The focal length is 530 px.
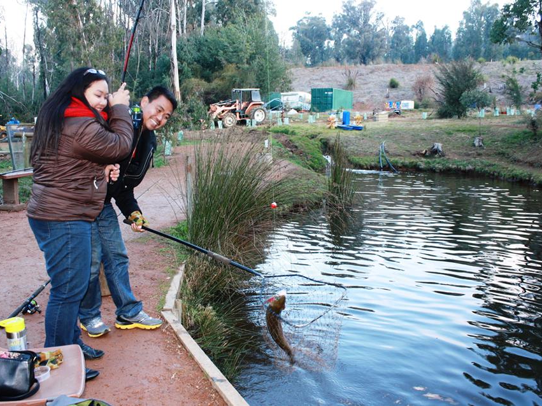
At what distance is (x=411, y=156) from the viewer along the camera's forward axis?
55.9 ft

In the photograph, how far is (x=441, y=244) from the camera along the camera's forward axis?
7536 mm

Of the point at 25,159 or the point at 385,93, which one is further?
the point at 385,93

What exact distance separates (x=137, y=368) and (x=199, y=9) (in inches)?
1516

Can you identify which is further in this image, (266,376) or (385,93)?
(385,93)

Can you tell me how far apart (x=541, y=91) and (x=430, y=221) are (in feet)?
77.3

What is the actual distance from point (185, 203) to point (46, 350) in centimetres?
331

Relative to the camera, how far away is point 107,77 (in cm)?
281

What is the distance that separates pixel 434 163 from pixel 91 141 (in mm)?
14696

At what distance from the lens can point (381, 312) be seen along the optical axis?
16.7 ft

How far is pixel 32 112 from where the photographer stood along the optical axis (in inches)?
1157

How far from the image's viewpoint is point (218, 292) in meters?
5.13

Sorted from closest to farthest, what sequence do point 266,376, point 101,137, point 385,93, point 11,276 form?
point 101,137, point 266,376, point 11,276, point 385,93

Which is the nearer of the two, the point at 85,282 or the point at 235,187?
the point at 85,282

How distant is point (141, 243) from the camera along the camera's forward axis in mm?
6041

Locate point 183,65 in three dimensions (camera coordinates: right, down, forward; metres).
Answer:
(-5.20, -8.18, 31.34)

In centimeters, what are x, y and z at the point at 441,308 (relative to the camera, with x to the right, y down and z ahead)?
(167, 104, 519)

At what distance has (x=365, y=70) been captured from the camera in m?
44.5

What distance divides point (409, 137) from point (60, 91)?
17129 mm

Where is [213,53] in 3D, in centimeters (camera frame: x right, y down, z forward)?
(-347, -903, 3182)

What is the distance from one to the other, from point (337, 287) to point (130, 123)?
346 centimetres

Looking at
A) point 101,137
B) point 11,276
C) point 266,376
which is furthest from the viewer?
point 11,276

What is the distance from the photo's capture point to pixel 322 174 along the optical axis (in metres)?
10.8
